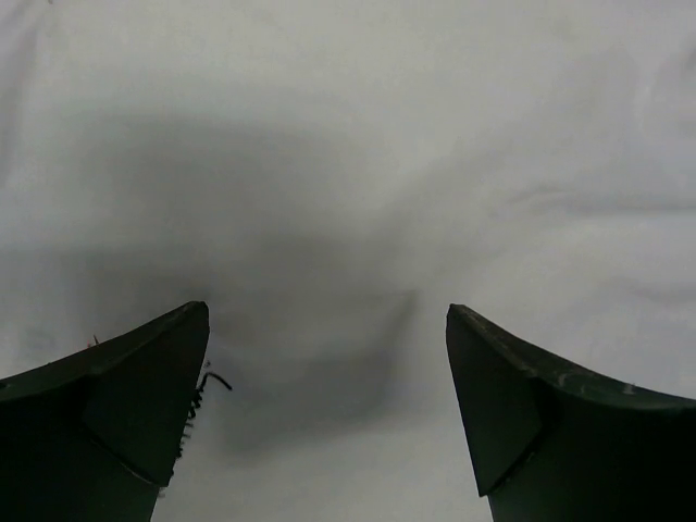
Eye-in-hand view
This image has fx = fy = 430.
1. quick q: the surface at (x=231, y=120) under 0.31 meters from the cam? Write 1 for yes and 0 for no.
1
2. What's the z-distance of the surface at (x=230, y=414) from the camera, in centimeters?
The surface at (x=230, y=414) sits about 17 centimeters away.
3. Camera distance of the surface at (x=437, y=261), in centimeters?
The depth is 17 centimeters.
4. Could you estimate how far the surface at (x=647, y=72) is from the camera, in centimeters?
17 centimeters from the camera.
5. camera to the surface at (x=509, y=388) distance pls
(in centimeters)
It's about 9 centimeters away.
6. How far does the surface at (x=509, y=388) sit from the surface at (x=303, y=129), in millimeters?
The distance is about 102 millimeters.
